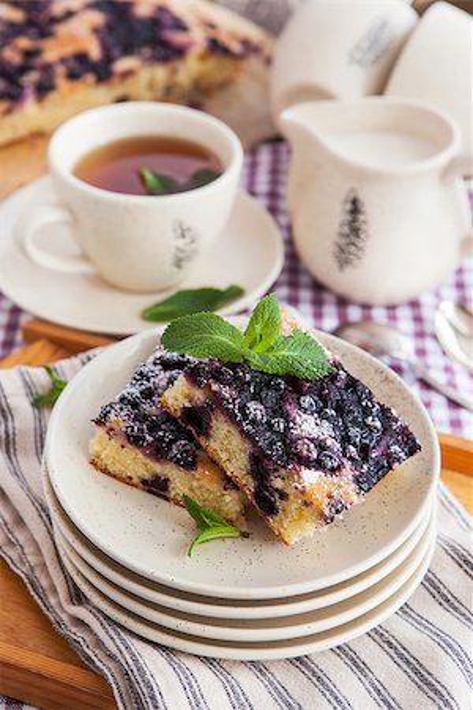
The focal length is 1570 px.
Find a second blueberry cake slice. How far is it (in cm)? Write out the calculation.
Pixel: (290, 439)
Edge pixels: (164, 395), (388, 470)
Apparent span = sqrt((388 - 164)^2 + (470 - 395)^2) = 236 px
Physical span ≈ 9.2 cm
Depth = focal length * physical span / apparent span = 1570 * 9.2 / 236 = 61.2 cm
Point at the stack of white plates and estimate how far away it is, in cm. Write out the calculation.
Pixel: (249, 568)
Edge pixels: (51, 511), (426, 568)
Apparent span = sqrt((426 - 51)^2 + (568 - 511)^2) = 379 px
Physical span ≈ 14.6 cm
Depth = focal length * physical span / apparent span = 1570 * 14.6 / 379 = 60.5 cm
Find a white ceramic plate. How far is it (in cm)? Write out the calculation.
Pixel: (232, 559)
Edge pixels: (49, 474), (421, 518)
Apparent span = sqrt((421 - 49)^2 + (518 - 474)^2) = 375 px
Physical span ≈ 14.7 cm
Depth = focal length * physical span / apparent span = 1570 * 14.7 / 375 = 61.5 cm
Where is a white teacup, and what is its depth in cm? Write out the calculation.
Pixel: (130, 218)
Edge pixels: (33, 259), (237, 139)
Apparent span = sqrt((237 - 33)^2 + (259 - 139)^2) = 237 px
Physical span ≈ 12.5 cm
Depth = focal length * physical span / apparent span = 1570 * 12.5 / 237 = 82.8 cm
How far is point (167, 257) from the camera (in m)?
0.829
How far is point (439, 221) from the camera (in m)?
0.836
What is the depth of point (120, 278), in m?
0.838
